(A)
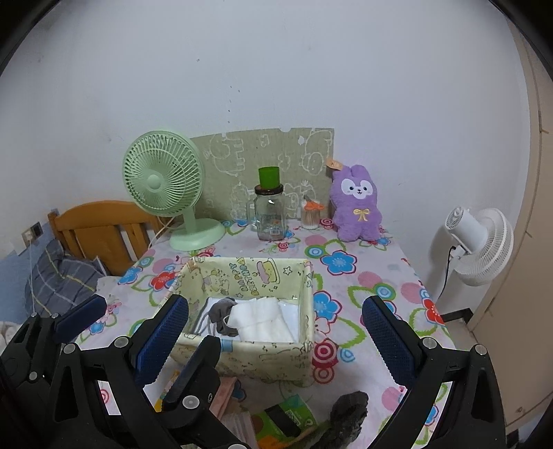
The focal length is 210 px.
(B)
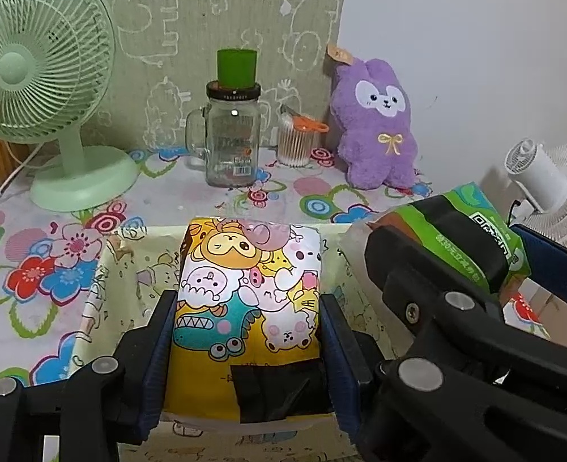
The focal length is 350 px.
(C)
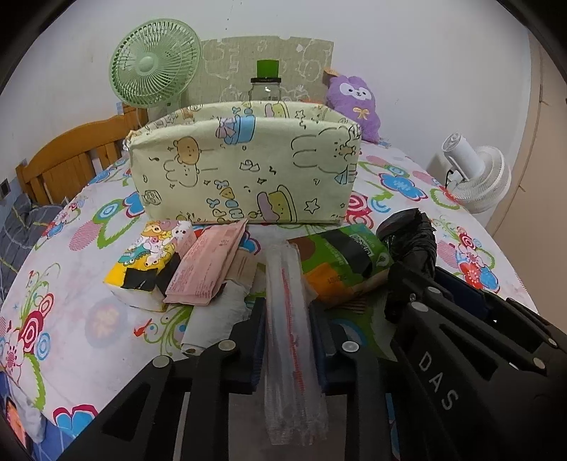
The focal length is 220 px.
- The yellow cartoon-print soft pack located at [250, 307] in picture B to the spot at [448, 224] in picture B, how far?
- The yellow cartoon-print soft pack located at [250, 307] in picture B and the spot at [448, 224] in picture B sit about 0.08 metres from each other.
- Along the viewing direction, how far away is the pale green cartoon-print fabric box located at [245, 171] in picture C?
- The range from the camera to the pale green cartoon-print fabric box located at [245, 171] in picture C is 0.16 metres.
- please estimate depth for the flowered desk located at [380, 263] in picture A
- The flowered desk located at [380, 263] in picture A appears at a camera distance of 0.44 metres.
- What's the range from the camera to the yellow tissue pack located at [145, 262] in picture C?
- The z-distance from the camera to the yellow tissue pack located at [145, 262] in picture C is 0.13 metres.
